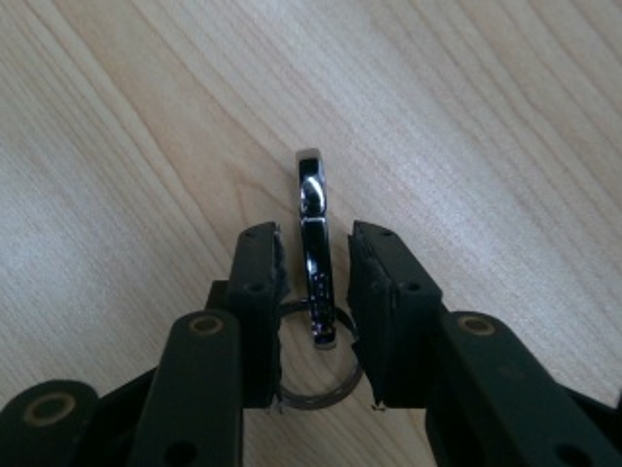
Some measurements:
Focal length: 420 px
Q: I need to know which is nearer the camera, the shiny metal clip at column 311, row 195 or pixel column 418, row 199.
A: the shiny metal clip at column 311, row 195
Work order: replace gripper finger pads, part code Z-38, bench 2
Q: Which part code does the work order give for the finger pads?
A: Z-38
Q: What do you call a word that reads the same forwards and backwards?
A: A palindrome
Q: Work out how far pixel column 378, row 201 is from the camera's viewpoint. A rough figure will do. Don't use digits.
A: twelve centimetres
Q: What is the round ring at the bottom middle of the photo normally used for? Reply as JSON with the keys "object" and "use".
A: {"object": "metal ring", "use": "holding keys or attaching small items together"}
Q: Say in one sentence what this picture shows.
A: A black two-fingered gripper is positioned around a shiny metal piece with a ring, above a light wood-grain surface.
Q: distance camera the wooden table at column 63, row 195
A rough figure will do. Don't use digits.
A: eleven centimetres
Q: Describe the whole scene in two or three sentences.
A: The view looks down at a pale surface with a wood grain running across it. Two black gripper fingers reach in from the bottom, with a narrow, shiny metal piece standing between them and a round metal ring at its lower end. Nothing else is on the visible part of the surface.
